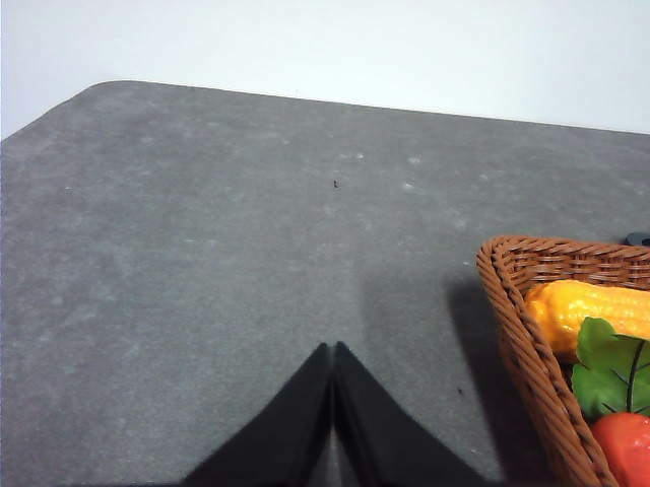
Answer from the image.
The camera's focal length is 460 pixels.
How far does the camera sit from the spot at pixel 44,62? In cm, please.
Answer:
68.6 centimeters.
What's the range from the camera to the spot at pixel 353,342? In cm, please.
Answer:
29.7 centimeters.
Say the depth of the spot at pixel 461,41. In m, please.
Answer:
0.681 meters.
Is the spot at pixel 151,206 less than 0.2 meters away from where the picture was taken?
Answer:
No.
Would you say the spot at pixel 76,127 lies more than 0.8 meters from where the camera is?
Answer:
No.
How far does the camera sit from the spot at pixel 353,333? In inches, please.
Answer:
12.0 inches.
